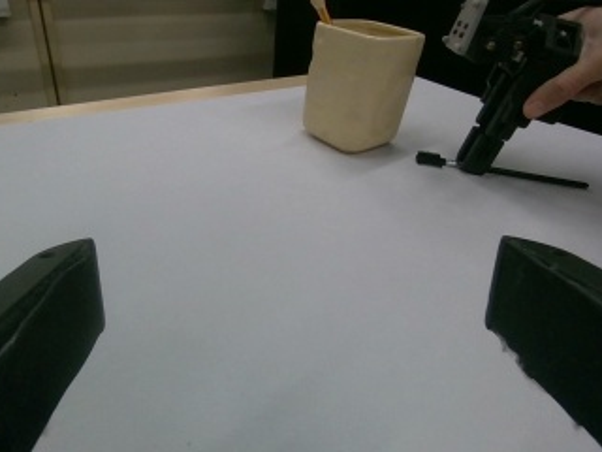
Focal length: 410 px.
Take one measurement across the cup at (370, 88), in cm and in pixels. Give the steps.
True size ~ 9.9 cm
Edge pixels: (309, 74), (408, 98)
Apparent size = sqrt((408 - 309)**2 + (98 - 74)**2) = 102 px
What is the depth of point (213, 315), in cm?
22.1
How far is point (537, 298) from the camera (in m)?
0.079
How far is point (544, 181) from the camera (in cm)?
39.3
